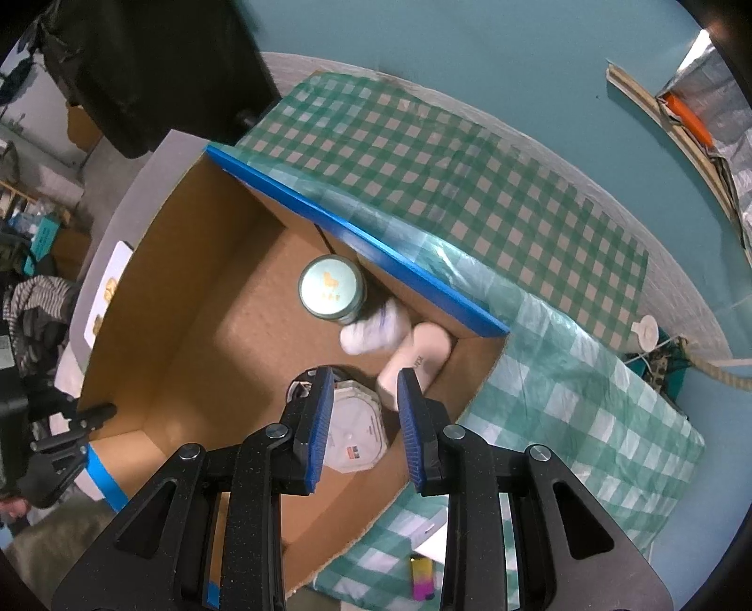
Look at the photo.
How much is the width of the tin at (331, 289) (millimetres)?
around 45 millimetres

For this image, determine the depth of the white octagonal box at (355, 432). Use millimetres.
around 183 millimetres

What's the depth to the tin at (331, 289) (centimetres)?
around 18.1 centimetres

